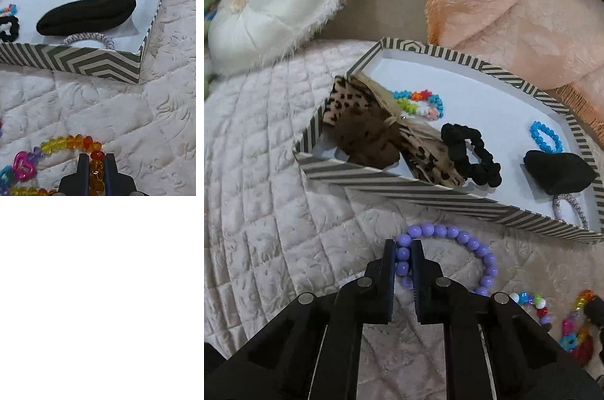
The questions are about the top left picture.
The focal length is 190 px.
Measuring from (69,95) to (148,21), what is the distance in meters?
0.130

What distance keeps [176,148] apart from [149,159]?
22 mm

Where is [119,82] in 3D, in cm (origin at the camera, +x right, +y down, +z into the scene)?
(1.8, -1.4, 16.6)

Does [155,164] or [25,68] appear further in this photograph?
[25,68]

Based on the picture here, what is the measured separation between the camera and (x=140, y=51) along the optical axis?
0.131 m

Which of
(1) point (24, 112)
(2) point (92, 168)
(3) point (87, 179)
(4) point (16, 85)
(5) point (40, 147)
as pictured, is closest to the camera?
(3) point (87, 179)

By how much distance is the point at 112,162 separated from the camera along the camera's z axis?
10.6 cm

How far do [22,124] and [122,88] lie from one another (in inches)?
3.61

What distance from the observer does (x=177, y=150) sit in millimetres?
123

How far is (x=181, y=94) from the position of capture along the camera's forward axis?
15.0cm

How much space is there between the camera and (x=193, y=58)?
172 mm

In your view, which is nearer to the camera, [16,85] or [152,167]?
[152,167]

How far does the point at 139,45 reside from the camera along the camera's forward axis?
187mm

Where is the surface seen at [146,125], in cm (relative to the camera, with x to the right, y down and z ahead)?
(3.6, 2.0, 13.9)

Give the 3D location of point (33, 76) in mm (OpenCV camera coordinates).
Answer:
(-66, -22, 187)

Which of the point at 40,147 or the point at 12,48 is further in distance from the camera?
the point at 12,48

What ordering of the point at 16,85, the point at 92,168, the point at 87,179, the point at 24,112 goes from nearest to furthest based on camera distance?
1. the point at 87,179
2. the point at 92,168
3. the point at 24,112
4. the point at 16,85

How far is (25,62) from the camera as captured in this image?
0.618ft

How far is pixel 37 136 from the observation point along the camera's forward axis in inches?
5.74

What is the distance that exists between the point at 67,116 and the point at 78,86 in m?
0.031

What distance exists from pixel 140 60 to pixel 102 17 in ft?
0.252

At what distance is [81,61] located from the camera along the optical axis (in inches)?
6.18

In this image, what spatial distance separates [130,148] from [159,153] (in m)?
0.021
